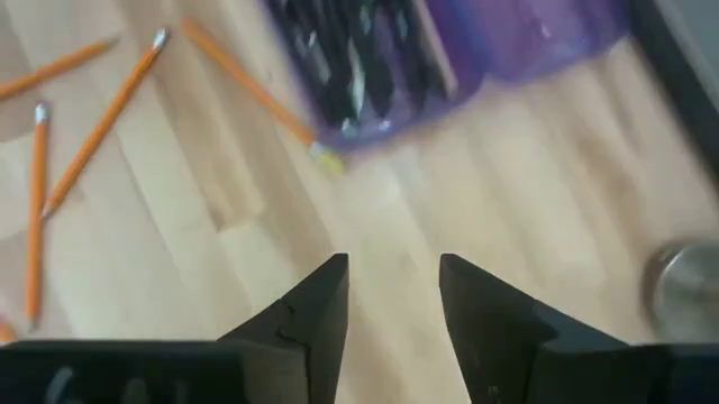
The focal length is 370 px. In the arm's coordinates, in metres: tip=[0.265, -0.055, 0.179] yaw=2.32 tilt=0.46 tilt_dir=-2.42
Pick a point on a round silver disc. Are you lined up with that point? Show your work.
Round silver disc: at (688, 281)
Going straight down, the gripper lands at: (372, 251)
Error right in the image: about 0.250 m
Error up in the image: about -0.023 m
Image right, in the arm's axes = (cos(yaw), sin(yaw)) = (cos(2.32), sin(2.32)) = (-0.681, 0.732)
Image up, in the arm's axes = (-sin(yaw), cos(yaw)) = (-0.732, -0.681)
Move = error right * image right + error up * image up = 0.250 * (-0.681, 0.732) + (-0.023) * (-0.732, -0.681) = (-0.153, 0.199) m
New position = tip + move = (0.265, -0.055) + (-0.153, 0.199) = (0.112, 0.144) m
Distance to move = sqrt((-0.153)^2 + 0.199^2) = 0.251 m
Lined up (within 0.02 m)? 0.251 >= 0.02, so no
